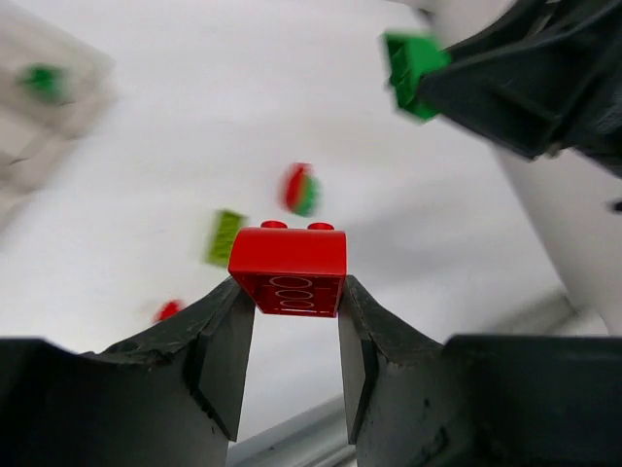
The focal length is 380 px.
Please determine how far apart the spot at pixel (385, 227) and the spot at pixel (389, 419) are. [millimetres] ~523 millimetres
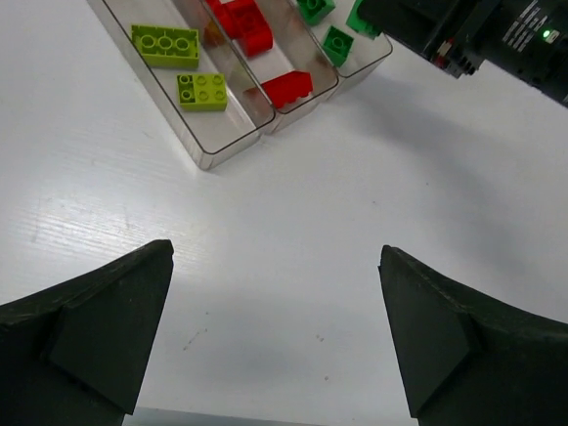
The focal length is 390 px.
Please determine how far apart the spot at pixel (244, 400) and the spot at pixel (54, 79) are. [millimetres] ~352 millimetres
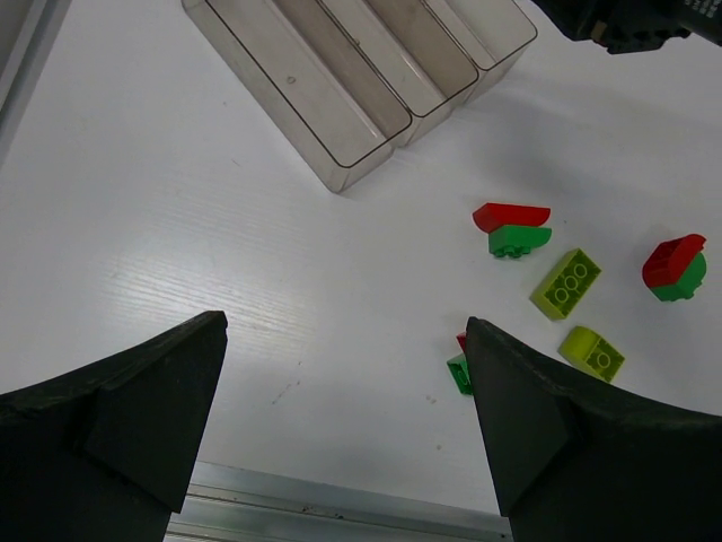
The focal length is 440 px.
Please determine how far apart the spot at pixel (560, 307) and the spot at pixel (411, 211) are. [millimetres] ~164 millimetres
